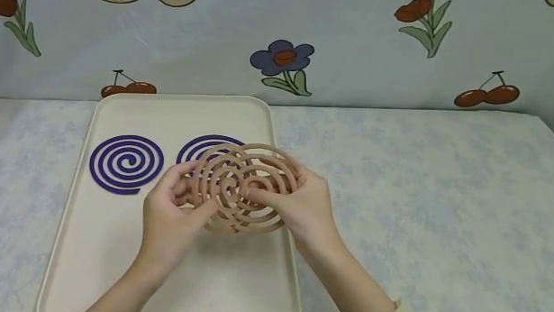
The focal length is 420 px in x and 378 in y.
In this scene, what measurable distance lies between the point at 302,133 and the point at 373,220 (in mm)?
184

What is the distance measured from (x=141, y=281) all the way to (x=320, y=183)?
0.711 feet

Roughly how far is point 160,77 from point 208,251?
1.071 feet

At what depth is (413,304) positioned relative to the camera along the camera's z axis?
57.5 centimetres

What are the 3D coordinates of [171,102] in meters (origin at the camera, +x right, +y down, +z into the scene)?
(-0.184, -0.102, 0.726)

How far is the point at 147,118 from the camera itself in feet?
2.283

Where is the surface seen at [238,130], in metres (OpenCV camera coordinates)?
(-0.064, -0.046, 0.714)

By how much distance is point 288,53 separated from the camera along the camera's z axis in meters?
0.660

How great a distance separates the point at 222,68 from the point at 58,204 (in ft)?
1.124

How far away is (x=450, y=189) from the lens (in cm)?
69.6

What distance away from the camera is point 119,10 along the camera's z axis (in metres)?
0.561

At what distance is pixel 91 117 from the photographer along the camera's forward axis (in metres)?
0.686

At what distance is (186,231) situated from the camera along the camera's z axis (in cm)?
43.3

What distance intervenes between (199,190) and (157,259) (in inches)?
3.43

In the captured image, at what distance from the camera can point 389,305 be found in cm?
44.8

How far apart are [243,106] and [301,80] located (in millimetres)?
109

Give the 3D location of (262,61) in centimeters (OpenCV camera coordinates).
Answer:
(-2.1, -16.6, 67.2)

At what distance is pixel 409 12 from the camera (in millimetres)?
635
